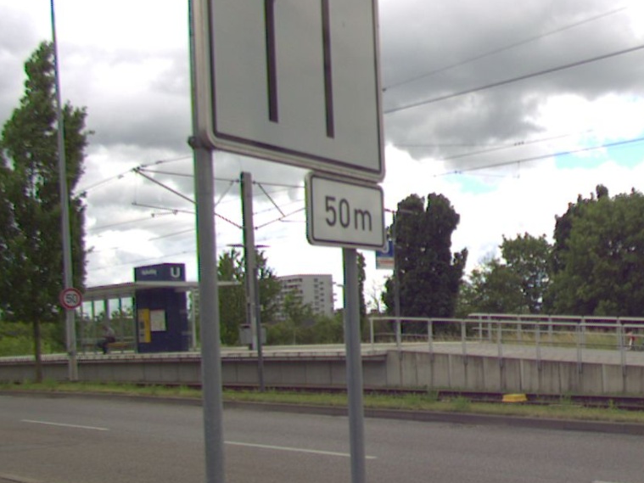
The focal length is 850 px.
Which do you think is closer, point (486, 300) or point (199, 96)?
point (199, 96)

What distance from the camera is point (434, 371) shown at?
74.4ft

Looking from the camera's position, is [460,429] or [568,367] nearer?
[460,429]

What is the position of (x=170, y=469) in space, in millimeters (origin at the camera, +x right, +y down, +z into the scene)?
(-1668, 2528, 10020)

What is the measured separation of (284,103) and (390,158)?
78 cm

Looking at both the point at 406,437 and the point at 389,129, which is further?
the point at 406,437

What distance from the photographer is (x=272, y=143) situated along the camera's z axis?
12.6ft

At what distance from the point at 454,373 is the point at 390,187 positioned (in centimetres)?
1848

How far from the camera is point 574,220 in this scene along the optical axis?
146ft

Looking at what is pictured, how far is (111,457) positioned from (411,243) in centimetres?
4727

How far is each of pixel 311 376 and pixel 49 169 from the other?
1065cm

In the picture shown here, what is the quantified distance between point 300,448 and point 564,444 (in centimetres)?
346

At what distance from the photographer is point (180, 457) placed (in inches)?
427

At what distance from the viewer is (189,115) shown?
3.56 m

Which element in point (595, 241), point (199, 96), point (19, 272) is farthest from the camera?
point (595, 241)

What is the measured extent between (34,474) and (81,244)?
19243 millimetres

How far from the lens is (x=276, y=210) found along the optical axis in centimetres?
3366

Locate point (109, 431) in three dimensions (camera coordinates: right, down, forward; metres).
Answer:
(-3.37, 3.04, 14.65)

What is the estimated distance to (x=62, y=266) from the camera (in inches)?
1107

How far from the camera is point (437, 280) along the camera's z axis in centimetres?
5716

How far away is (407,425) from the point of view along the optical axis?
44.0 ft

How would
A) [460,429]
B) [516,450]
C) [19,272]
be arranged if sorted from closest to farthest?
[516,450], [460,429], [19,272]

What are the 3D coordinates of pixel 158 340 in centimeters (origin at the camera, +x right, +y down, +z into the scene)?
(-647, 400, 3665)
